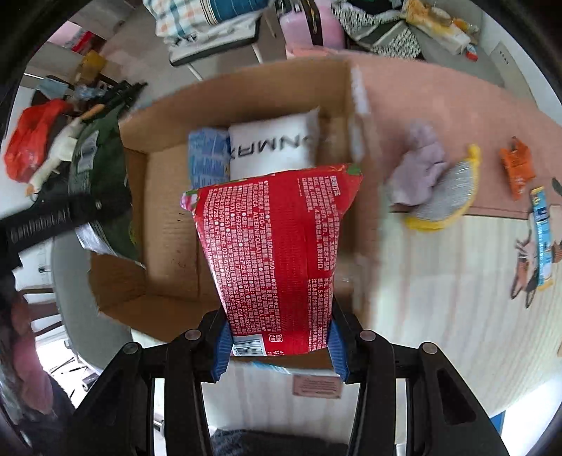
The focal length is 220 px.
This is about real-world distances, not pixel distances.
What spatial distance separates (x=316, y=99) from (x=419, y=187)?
0.154 meters

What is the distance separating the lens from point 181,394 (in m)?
0.045

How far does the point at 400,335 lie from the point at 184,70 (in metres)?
1.792

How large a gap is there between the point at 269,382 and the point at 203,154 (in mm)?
353

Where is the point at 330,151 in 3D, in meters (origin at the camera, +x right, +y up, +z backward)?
(0.064, 0.105, -0.246)

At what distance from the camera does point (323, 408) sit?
0.884ft

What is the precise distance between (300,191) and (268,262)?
0.029 metres

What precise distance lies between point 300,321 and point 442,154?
0.883 feet

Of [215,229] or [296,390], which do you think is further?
[296,390]

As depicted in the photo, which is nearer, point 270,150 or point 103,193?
point 103,193

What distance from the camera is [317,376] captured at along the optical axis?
0.886 ft

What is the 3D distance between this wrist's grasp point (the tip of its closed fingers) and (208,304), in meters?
0.202

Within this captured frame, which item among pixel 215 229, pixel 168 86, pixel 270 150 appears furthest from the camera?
pixel 168 86

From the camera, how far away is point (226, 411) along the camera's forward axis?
0.322 meters

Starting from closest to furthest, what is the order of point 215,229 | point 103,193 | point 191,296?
point 215,229, point 103,193, point 191,296

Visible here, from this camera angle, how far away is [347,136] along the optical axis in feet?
0.774

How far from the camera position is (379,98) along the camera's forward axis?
0.732 feet

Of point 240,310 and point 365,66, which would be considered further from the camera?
point 365,66

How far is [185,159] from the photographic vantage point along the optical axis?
0.980 feet

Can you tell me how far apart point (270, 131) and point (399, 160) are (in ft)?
0.524

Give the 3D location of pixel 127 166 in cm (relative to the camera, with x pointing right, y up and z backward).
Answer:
(-26.1, 12.3, -29.4)

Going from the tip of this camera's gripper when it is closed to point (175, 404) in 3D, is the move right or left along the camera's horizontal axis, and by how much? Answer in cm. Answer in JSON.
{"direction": "left", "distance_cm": 2.9}

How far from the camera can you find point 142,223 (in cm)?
32.6

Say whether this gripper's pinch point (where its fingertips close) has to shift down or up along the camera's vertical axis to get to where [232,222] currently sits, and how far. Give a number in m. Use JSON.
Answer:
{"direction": "up", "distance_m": 0.042}

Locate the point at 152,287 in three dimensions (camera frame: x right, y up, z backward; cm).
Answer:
(-22.0, -8.7, -32.7)

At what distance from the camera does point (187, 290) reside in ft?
1.002

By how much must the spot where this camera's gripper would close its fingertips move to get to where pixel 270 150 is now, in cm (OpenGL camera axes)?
(-0.9, 12.7, -8.4)
